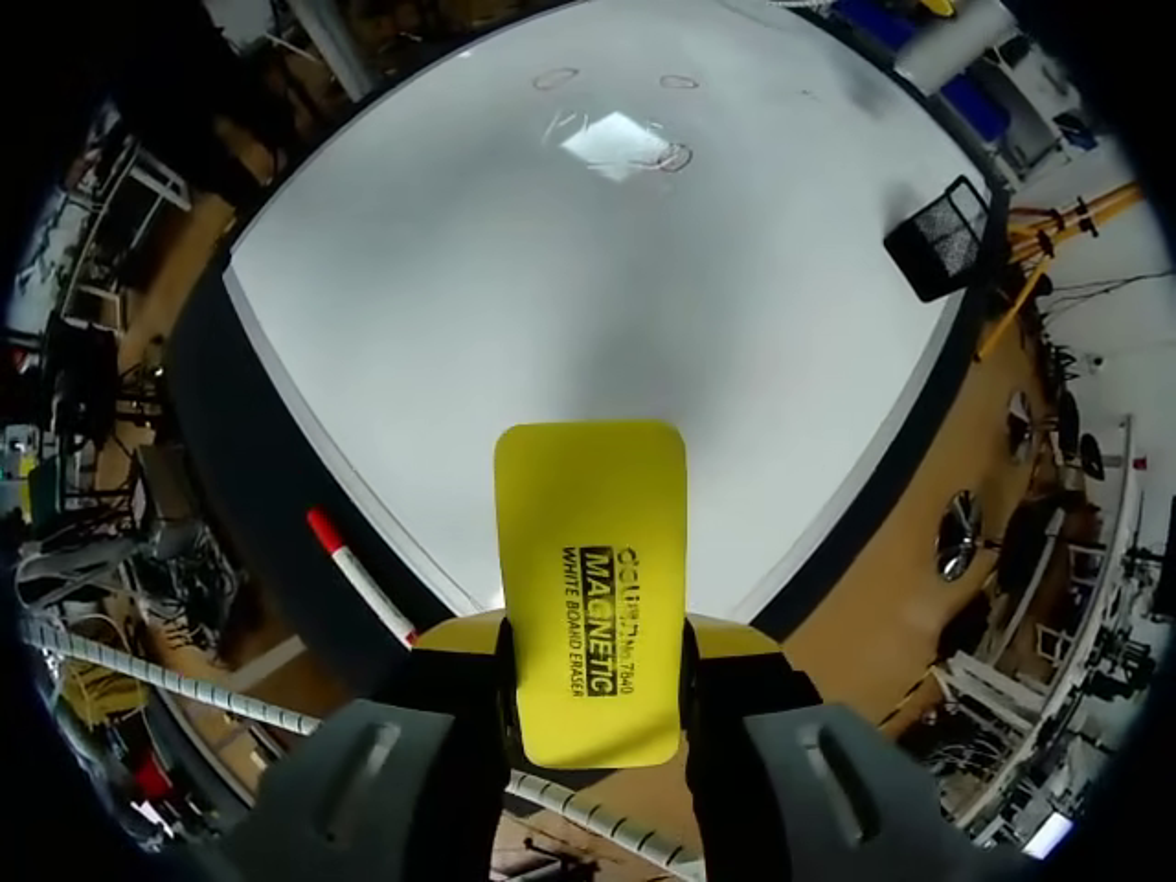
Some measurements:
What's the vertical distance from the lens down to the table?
The camera is at 23.6 centimeters.
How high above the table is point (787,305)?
It's 0.0 centimeters up.
